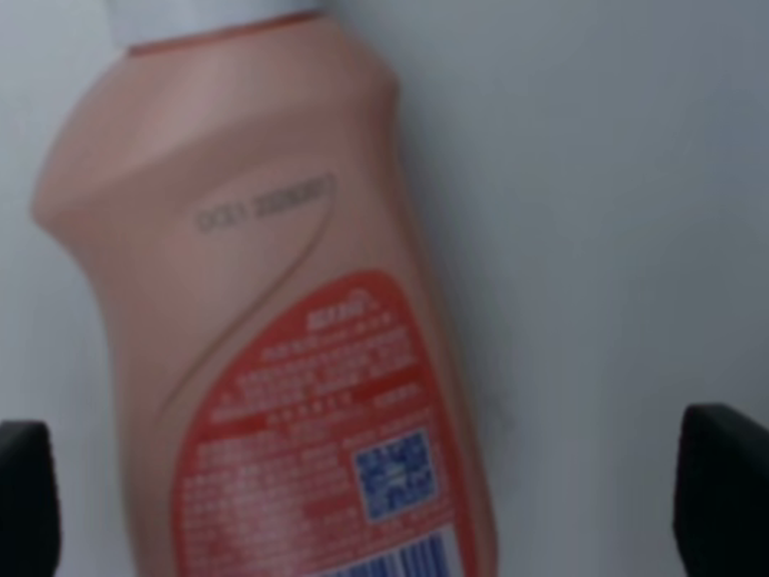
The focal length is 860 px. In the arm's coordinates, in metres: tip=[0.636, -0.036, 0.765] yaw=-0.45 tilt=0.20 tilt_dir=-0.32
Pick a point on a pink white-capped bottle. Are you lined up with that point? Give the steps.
Pink white-capped bottle: at (267, 320)
Where the gripper would land: (367, 460)
Gap right in the image ≈ -0.013 m
Gap up in the image ≈ 0.022 m
Image right, in the arm's axes = (cos(yaw), sin(yaw)) = (cos(-0.45), sin(-0.45)) = (0.900, -0.435)
Image up, in the arm's axes = (-sin(yaw), cos(yaw)) = (0.435, 0.900)
Move = gap right × image right + gap up × image up = -0.013 × (0.900, -0.435) + 0.022 × (0.435, 0.900) = (-0.002, 0.025) m
New position = tip + move = (0.636, -0.036) + (-0.002, 0.025) = (0.634, -0.011) m
Length of the move = √((-0.002)² + 0.025²) = 0.025 m
Lined up (within 0.02 m)? 0.025 ≥ 0.02, so no
